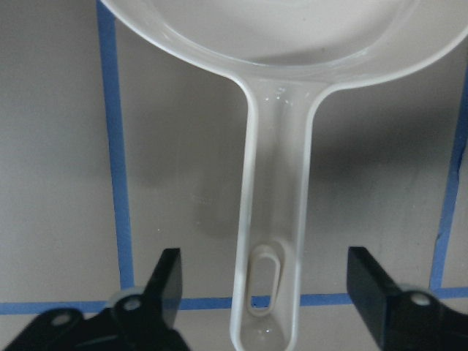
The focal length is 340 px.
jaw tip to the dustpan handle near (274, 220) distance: 4.6 cm.
